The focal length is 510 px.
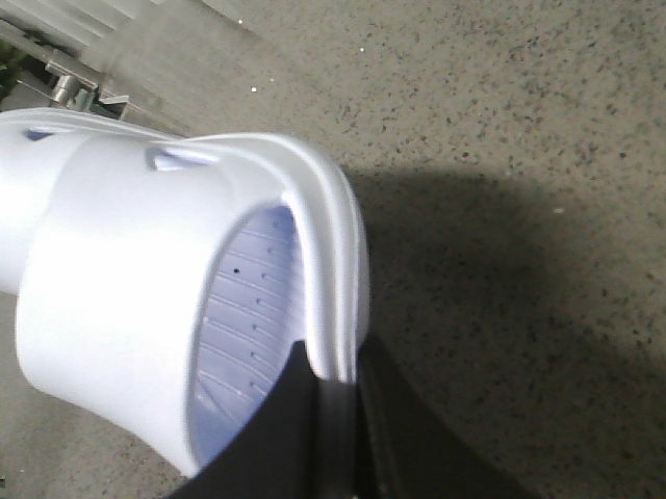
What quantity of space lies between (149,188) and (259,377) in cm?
6.3

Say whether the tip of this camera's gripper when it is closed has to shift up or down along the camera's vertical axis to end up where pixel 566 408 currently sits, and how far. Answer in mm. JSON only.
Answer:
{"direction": "down", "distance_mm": 20}

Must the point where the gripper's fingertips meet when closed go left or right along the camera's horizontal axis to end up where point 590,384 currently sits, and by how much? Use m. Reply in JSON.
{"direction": "right", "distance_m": 0.076}

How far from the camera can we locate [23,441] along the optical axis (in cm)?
52.6

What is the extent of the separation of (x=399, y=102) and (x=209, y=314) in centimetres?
16.9

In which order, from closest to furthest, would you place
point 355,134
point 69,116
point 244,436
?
point 244,436, point 69,116, point 355,134

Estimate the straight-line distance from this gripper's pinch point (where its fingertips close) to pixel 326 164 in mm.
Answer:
51

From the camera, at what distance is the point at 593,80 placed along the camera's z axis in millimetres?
194

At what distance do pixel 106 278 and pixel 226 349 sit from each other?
0.141 feet

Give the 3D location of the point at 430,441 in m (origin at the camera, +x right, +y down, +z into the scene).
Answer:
(0.013, 0.029, 0.073)

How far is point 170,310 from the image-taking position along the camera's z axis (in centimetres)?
12.3

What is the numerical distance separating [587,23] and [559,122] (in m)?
0.045

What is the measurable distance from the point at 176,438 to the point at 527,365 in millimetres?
113

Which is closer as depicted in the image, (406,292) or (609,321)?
(609,321)

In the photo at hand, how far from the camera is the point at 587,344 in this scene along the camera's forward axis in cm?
16.0

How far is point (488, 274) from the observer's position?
0.195m

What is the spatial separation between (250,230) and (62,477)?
0.383 meters

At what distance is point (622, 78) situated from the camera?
0.610 feet

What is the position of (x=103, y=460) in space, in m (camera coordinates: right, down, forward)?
(-0.170, 0.162, 0.375)

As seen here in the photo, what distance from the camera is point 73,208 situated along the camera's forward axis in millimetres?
145

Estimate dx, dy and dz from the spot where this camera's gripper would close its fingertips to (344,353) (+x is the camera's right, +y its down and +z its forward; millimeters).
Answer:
(1, -9, -16)

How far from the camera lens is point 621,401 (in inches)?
5.82

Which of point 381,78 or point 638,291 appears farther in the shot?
point 381,78

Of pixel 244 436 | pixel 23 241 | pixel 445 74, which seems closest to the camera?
pixel 244 436

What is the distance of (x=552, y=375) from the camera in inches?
6.48

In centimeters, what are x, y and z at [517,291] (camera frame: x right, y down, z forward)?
(6.5, 1.9, 18.4)

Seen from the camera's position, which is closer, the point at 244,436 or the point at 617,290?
the point at 244,436
